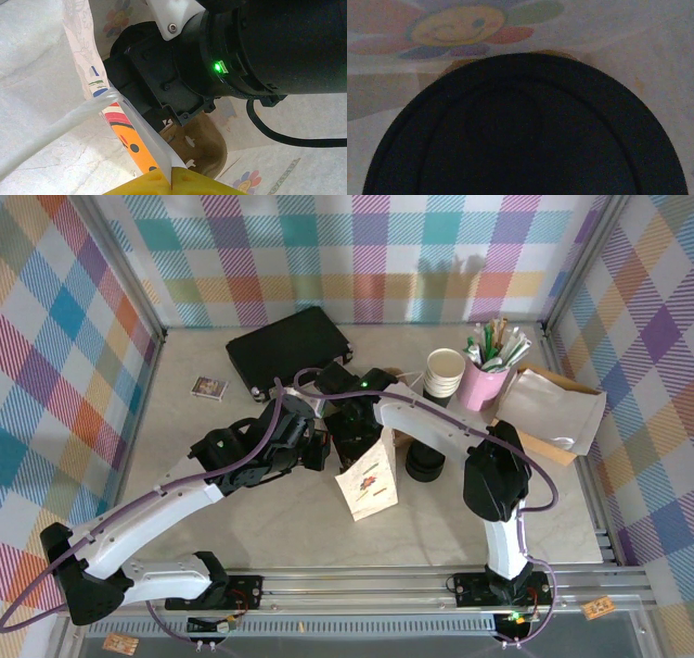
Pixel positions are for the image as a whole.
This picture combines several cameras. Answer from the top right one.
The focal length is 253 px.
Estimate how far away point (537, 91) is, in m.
0.073
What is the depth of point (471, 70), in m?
0.073
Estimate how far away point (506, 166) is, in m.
0.069
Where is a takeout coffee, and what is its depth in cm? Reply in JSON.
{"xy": [530, 173], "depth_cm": 6.8}
